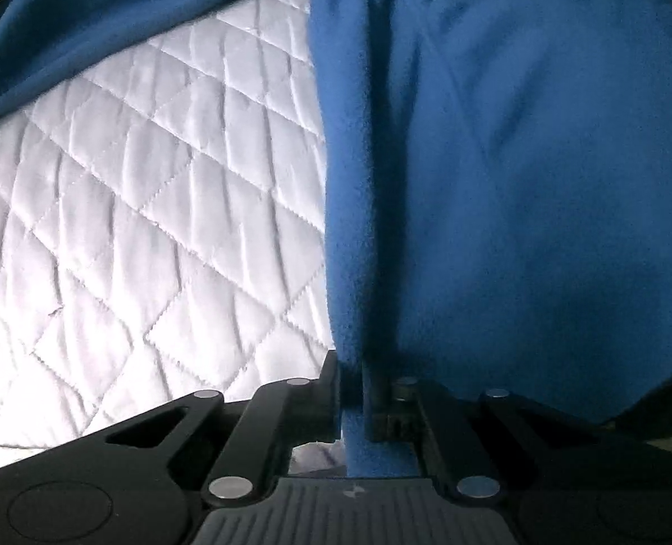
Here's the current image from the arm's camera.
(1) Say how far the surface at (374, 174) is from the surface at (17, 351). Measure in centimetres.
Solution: Estimated: 20.0 cm.
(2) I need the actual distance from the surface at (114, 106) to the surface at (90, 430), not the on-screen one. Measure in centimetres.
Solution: Best guess: 17.4 cm.
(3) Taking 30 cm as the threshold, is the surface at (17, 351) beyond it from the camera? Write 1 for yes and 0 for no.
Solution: 0
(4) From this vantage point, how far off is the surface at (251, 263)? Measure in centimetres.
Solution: The surface at (251, 263) sits about 18.8 cm away.
